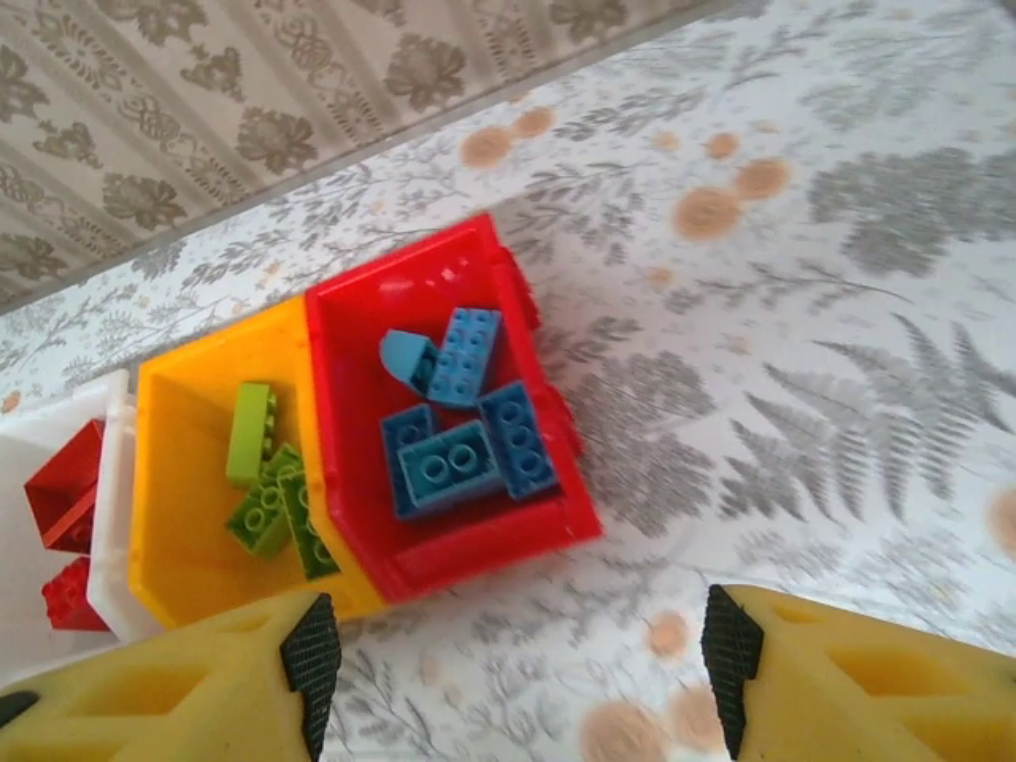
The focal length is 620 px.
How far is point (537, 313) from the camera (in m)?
0.377
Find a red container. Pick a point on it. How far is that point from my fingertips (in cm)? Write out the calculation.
Where the fingertips would meet: at (520, 616), depth ~ 9.3 cm
Red container: at (477, 548), depth ~ 31.2 cm
Ahead = object depth - fingertip depth = 31.2 - 9.3 = 21.9 cm
Right of the fingertips ~ -1.9 cm
Down from the fingertips ~ 4.9 cm
Distance = sqrt(ahead**2 + right**2 + down**2) = sqrt(21.9**2 + (-1.9)**2 + 4.9**2) = 22.5 cm
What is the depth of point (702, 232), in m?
0.388
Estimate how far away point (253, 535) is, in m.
0.383
